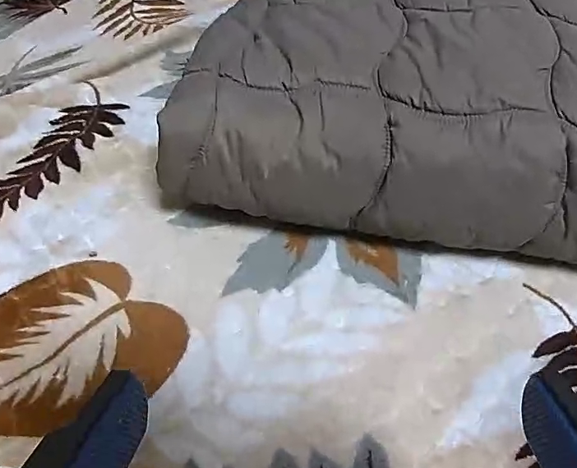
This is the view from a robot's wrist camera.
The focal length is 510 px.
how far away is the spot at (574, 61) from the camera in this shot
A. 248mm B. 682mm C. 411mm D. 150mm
A. 248mm
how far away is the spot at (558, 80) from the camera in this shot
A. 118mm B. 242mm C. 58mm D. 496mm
B. 242mm
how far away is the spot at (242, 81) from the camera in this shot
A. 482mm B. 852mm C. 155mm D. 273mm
D. 273mm
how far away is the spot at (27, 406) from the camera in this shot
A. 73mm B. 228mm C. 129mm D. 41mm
B. 228mm
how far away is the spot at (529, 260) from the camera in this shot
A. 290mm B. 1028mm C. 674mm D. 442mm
A. 290mm
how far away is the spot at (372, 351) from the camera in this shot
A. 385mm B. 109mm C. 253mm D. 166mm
C. 253mm
